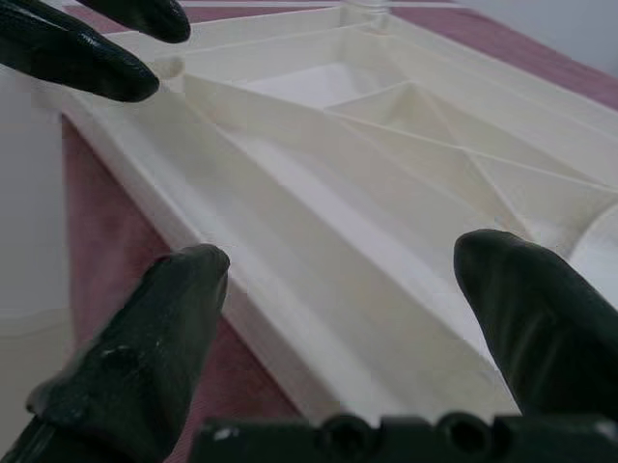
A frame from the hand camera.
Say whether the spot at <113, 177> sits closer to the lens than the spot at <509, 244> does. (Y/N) N.
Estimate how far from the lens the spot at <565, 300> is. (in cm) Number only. 6.6
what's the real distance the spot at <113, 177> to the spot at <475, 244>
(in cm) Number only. 16.0
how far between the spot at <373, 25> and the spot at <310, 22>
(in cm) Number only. 5.3
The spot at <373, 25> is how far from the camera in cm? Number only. 31.3
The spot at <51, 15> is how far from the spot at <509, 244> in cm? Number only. 15.6
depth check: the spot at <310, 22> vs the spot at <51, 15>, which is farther spot at <310, 22>
